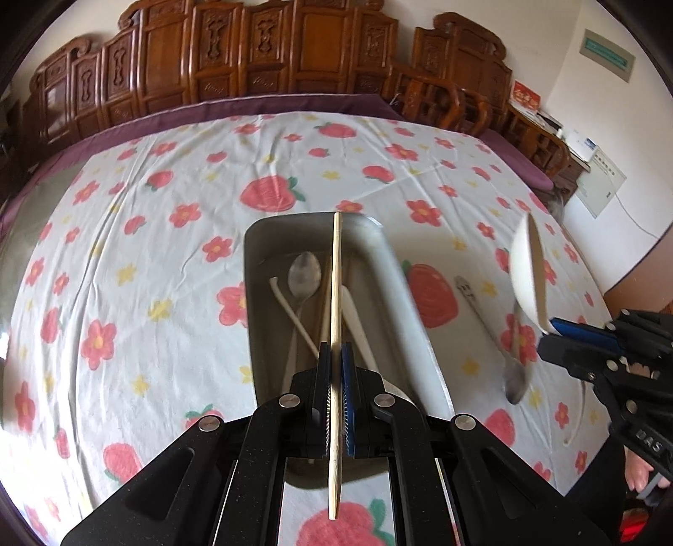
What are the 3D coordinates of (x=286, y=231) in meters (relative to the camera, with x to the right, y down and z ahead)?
(-0.045, -0.050, 0.231)

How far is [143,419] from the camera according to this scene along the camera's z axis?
0.151m

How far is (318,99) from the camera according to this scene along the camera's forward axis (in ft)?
2.757

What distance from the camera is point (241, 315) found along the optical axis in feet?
0.722

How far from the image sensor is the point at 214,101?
77.8 cm

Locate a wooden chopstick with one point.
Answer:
(337, 273)

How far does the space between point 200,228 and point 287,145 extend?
0.748 feet

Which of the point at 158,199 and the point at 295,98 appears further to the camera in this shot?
the point at 295,98

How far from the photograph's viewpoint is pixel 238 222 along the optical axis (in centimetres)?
28.0

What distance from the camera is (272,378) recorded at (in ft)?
0.636

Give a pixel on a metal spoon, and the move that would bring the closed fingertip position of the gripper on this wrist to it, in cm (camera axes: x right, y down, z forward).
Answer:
[304, 275], offset (-2.8, -4.4, 10.0)

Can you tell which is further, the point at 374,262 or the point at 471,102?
the point at 471,102

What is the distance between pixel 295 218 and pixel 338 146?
0.878 ft

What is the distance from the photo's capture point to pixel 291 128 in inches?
17.08

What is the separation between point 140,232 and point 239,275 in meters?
0.161

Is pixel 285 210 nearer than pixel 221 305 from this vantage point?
No

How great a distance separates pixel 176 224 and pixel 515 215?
560mm

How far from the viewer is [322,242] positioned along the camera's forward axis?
255 millimetres

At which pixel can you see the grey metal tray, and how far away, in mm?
(414,332), 188 mm

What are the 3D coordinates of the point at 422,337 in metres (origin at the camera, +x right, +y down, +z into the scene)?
(0.062, 0.037, 0.177)

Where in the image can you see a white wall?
(589, 105)
